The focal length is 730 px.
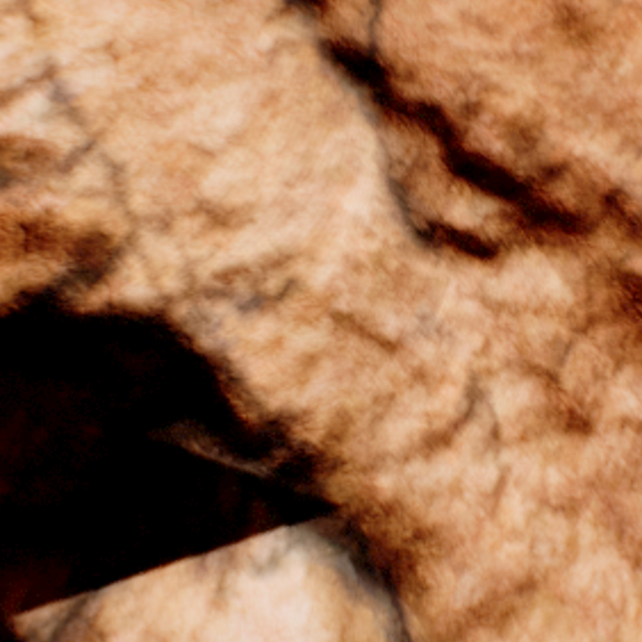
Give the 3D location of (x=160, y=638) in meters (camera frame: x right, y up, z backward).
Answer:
(-0.55, -1.13, -2.76)

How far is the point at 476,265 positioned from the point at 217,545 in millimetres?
1697

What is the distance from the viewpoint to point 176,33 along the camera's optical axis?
3.27 m

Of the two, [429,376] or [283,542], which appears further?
[429,376]

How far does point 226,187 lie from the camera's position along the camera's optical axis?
316 centimetres

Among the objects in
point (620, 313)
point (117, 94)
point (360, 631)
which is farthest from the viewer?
point (620, 313)

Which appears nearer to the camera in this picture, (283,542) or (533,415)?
(283,542)

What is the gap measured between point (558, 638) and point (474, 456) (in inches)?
34.6

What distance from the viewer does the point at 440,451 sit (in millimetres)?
3165

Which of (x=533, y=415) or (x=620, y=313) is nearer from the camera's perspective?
(x=533, y=415)

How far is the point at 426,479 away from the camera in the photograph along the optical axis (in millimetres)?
3115

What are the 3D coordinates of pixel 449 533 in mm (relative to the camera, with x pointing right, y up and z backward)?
(562, -903, -3091)

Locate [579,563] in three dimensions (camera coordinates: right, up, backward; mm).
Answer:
(1199, -1113, -3265)

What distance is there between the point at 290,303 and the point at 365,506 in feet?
2.92

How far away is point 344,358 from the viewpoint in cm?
312

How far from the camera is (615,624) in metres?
3.26

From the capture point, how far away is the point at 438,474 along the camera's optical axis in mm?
3137

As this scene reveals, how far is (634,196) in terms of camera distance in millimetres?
3726

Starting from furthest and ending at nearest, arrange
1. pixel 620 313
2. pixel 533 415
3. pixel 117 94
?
pixel 620 313, pixel 533 415, pixel 117 94

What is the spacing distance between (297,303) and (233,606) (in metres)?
1.19

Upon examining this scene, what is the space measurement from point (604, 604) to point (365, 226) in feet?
6.74

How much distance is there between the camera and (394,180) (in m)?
3.41

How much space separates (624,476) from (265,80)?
2.56 m
